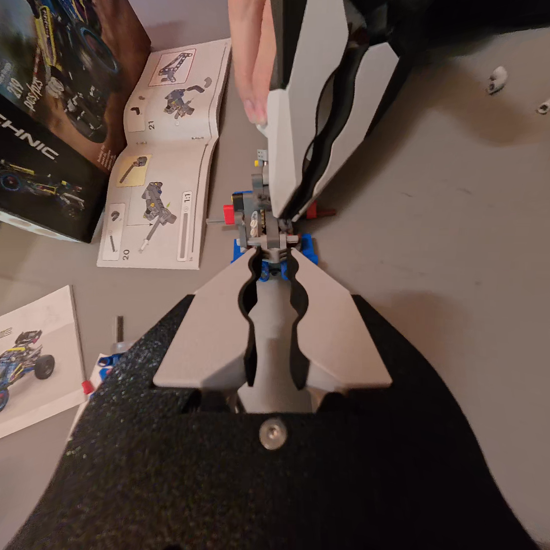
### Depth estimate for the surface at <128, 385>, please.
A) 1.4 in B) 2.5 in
B

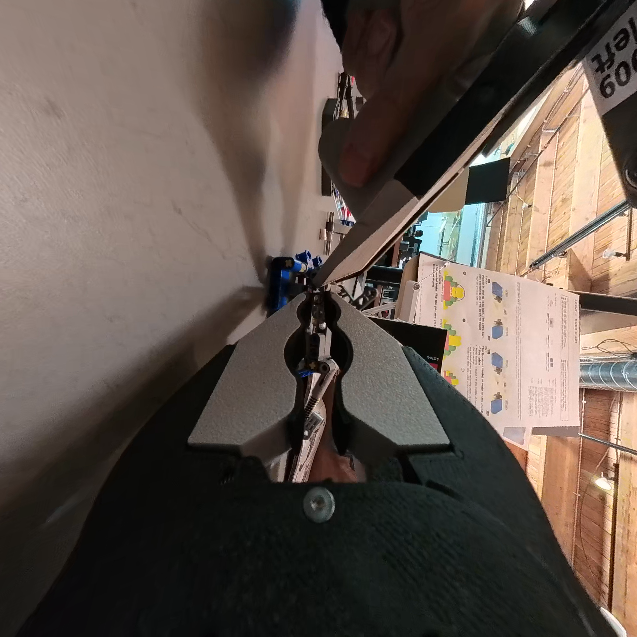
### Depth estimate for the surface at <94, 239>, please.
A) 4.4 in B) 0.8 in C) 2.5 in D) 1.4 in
C

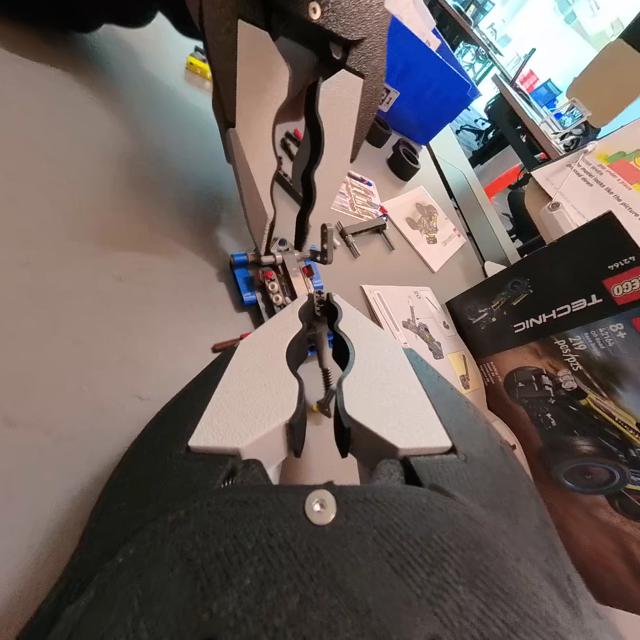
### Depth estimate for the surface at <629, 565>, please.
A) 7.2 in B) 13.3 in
A

